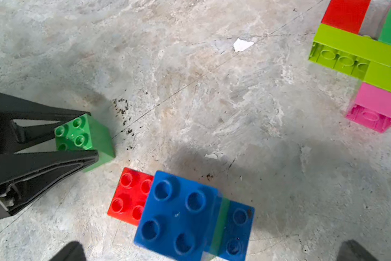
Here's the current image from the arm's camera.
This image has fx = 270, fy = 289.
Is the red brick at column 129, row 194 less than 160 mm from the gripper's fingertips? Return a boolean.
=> True
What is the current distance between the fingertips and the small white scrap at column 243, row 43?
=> 230 mm
